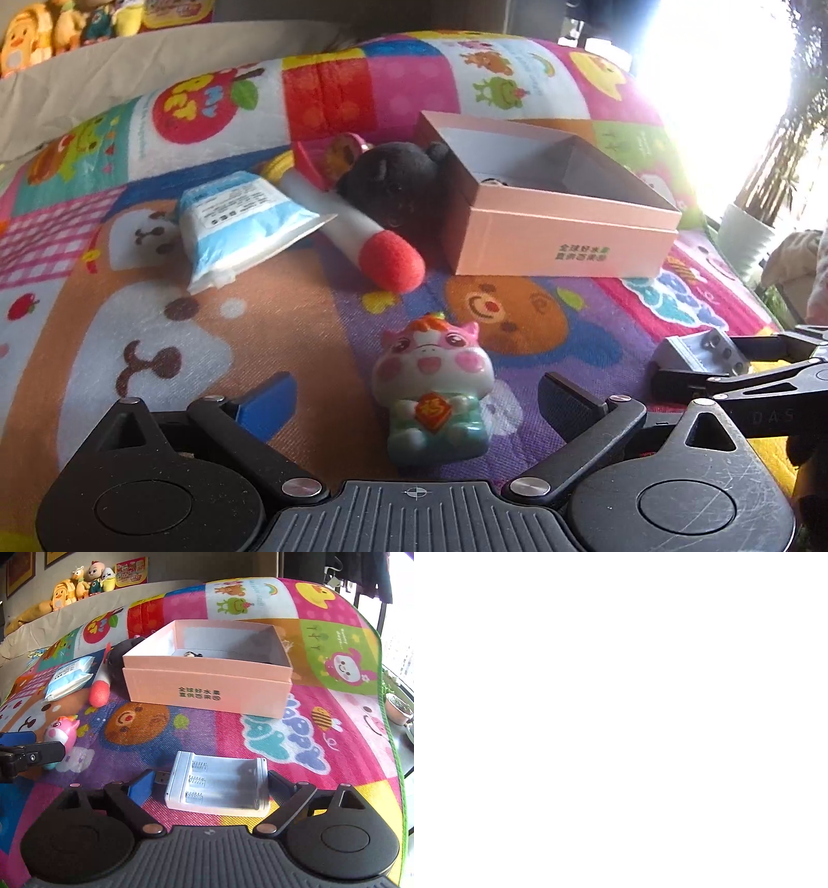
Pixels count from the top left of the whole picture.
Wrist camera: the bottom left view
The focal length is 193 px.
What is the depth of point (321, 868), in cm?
3.3
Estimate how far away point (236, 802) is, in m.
0.11
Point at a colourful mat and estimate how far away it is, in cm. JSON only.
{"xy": [324, 733], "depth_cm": 20.2}
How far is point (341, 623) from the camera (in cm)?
33.2
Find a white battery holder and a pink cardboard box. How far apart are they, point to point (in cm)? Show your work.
White battery holder: at (217, 786), depth: about 12.4 cm
Pink cardboard box: at (207, 688), depth: about 20.9 cm
Offset in the image plane: about 8.1 cm
Depth offset = 20.9 - 12.4 = 8.5 cm
Straight-line distance = sqrt(offset in the image plane^2 + depth offset^2) = sqrt(8.1^2 + 8.5^2) = 11.7 cm
